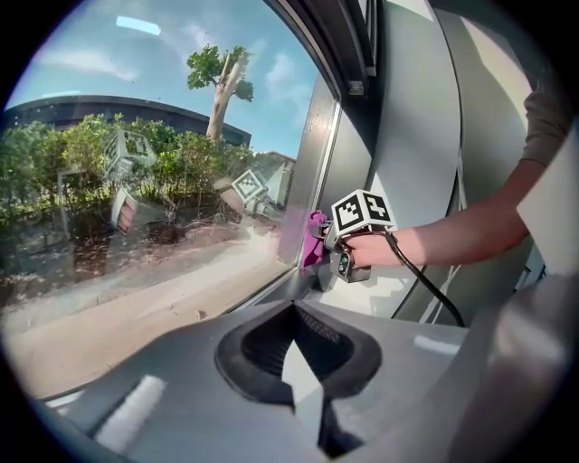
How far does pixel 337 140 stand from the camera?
0.332 metres

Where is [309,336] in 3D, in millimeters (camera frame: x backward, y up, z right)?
(-81, -75, 14)

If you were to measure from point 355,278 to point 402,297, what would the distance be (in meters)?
0.272

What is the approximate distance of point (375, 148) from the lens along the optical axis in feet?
1.001

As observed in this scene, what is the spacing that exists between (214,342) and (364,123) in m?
0.492

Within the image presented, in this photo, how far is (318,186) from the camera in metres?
0.380

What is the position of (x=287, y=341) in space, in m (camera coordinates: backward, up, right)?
(-0.092, -0.089, -0.002)

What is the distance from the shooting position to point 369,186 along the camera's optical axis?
0.337 meters

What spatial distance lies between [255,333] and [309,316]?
0.036m

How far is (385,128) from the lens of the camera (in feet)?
0.907

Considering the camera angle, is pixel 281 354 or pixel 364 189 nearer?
pixel 281 354

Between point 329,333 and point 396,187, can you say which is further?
point 396,187

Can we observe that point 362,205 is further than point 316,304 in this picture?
Yes

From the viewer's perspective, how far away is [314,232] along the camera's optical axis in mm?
330

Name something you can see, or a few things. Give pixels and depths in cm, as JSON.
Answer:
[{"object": "cloth", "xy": [317, 250], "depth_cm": 35.1}]

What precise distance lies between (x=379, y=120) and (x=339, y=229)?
13.79 inches

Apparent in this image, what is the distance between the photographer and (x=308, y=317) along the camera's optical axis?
3.20 inches

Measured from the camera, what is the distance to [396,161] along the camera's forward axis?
284mm
